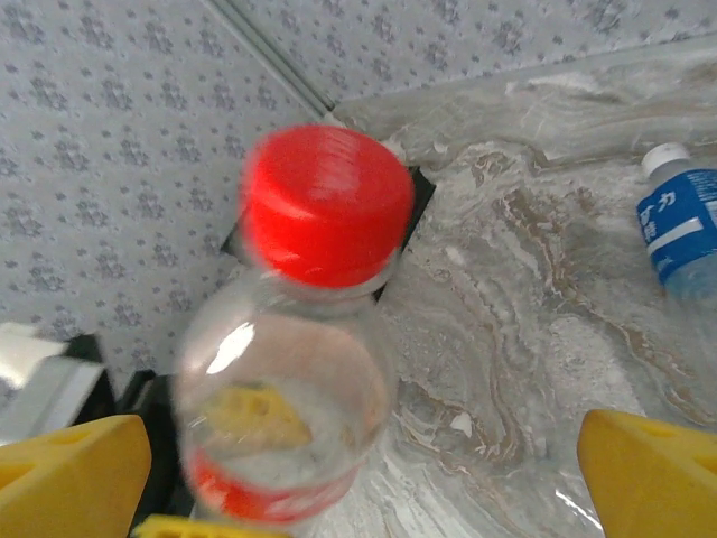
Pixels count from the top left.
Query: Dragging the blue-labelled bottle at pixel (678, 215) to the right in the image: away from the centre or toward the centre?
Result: away from the centre
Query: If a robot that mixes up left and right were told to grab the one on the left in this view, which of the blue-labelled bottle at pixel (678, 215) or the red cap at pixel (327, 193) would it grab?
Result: the blue-labelled bottle
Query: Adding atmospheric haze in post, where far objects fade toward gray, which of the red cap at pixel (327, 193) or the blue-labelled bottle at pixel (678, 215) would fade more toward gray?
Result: the blue-labelled bottle
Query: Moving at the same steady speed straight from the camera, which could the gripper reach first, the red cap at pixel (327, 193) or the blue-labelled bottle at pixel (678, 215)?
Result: the red cap
